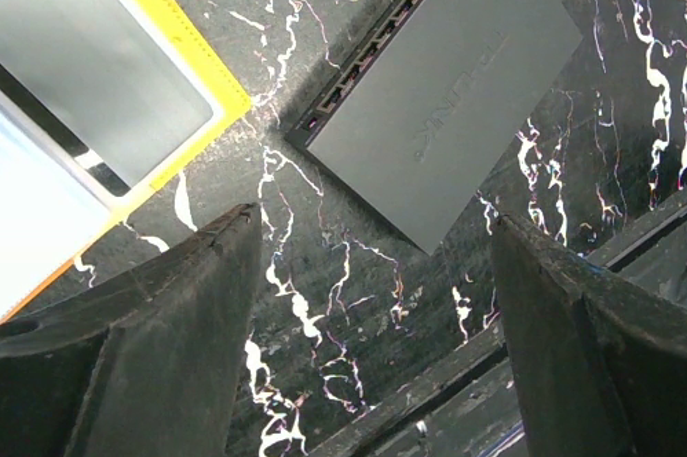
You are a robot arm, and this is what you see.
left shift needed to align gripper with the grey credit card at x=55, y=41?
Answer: Yep.
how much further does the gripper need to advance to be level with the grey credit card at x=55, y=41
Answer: 9.0 cm.
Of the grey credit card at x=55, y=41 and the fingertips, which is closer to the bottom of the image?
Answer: The fingertips.
